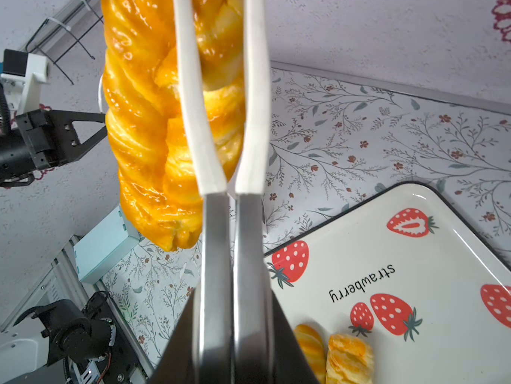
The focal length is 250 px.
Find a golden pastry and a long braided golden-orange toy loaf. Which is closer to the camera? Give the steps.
Golden pastry: pixel (349, 365), depth: about 32.4 cm
Long braided golden-orange toy loaf: pixel (145, 124), depth: about 12.7 cm
Depths: 12.7 < 32.4
Closer to the camera: long braided golden-orange toy loaf
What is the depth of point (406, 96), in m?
0.533
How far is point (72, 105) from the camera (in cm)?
62.5
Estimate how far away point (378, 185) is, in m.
0.467
